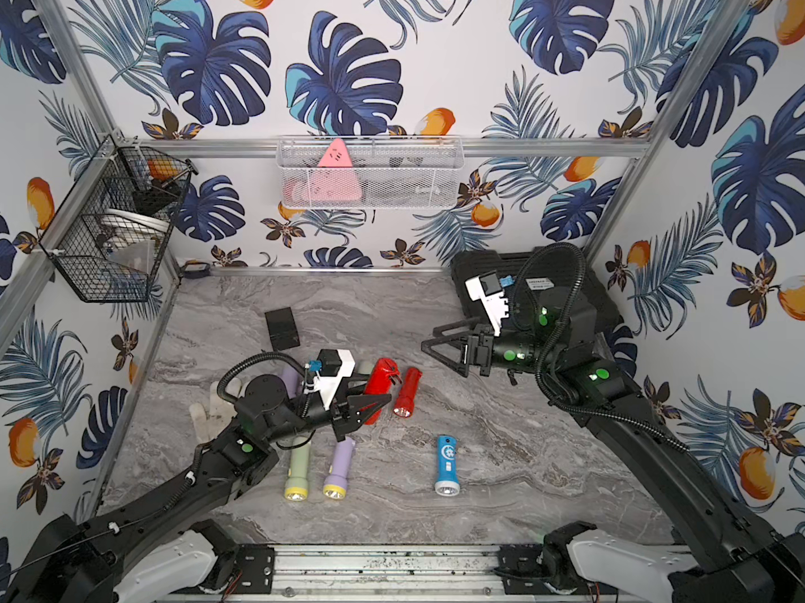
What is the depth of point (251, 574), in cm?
75.2
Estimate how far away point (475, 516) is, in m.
0.824
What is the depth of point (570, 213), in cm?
112.6
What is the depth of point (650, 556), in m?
0.530
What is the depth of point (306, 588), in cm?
74.9
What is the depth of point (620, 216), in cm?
107.4
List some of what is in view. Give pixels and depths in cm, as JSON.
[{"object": "blue flashlight", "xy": [447, 484], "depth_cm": 82.0}, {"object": "black tape roll", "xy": [194, 268], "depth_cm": 124.0}, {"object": "small black box", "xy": [281, 323], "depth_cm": 107.4}, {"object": "aluminium base rail", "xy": [300, 572], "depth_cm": 76.9}]
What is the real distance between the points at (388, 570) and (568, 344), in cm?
52.9
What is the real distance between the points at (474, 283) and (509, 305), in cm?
6.1
